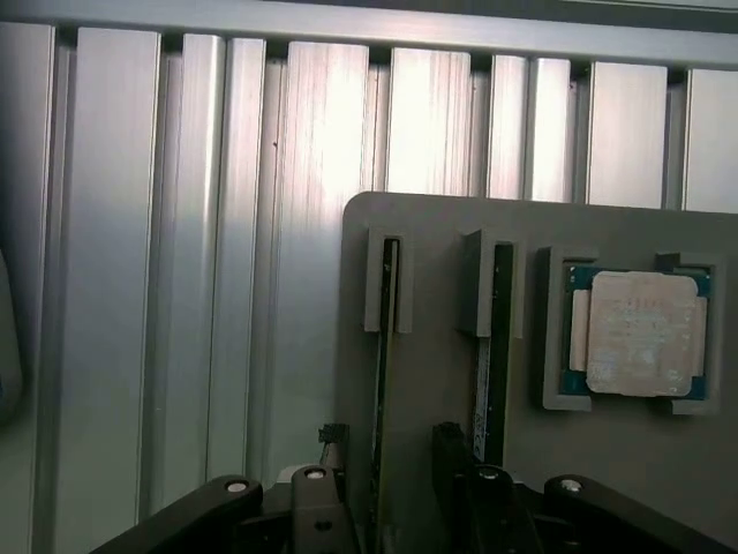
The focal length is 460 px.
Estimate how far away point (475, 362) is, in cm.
16.8
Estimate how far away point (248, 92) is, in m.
0.176
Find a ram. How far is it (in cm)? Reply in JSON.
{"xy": [386, 305], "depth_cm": 14.5}
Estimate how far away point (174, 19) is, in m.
0.174
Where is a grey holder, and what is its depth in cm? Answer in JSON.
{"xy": [438, 231], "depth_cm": 17.0}
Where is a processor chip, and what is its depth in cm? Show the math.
Position in the image: (637, 332)
Endpoints: (640, 396), (650, 272)
Size in the image = sqrt((650 - 640)**2 + (396 - 272)**2) = 124 px
Physical size ~ 4.4 cm
Distance = focal length * physical size / size in the image = 460 * 4.4 / 124 = 16.3 cm
